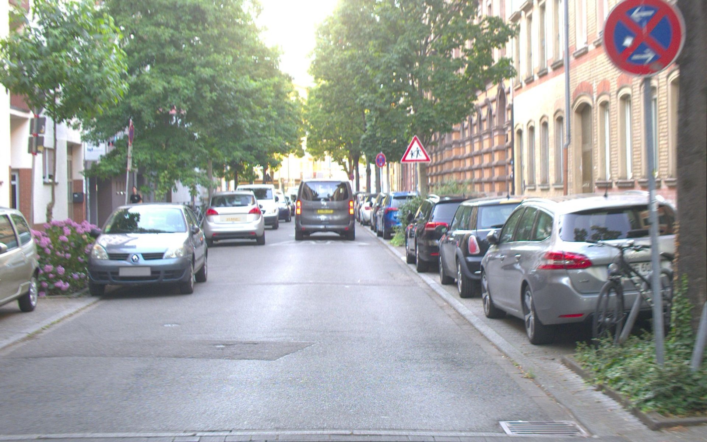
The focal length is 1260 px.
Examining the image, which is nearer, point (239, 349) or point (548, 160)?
point (239, 349)

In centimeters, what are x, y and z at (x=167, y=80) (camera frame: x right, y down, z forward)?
(-506, -371, 3479)

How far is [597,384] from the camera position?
10159mm

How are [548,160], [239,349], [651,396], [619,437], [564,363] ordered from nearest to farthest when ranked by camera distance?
1. [619,437]
2. [651,396]
3. [564,363]
4. [239,349]
5. [548,160]

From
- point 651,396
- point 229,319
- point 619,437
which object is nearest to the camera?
point 619,437

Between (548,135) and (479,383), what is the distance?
95.6 feet

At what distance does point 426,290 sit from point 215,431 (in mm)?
11867

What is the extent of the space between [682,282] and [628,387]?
93cm

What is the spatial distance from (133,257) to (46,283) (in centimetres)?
204

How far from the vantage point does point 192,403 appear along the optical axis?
9.63m

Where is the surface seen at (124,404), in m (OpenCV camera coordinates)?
(-1.71, 1.41, 9.53)

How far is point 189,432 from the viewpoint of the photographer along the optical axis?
27.9ft

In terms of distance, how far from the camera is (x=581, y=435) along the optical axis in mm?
8552

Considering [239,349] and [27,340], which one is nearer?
[239,349]

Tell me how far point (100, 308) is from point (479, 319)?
5.58 metres

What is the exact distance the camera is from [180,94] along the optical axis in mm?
35617

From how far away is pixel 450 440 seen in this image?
8.12 metres

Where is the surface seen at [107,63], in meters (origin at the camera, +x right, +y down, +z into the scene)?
(-3.97, -2.47, 20.54)

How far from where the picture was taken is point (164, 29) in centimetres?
3557

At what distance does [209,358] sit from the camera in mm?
12219

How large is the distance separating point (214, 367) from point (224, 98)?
2791cm

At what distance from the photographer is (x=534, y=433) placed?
8.54 m

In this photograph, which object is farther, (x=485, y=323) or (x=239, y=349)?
(x=485, y=323)
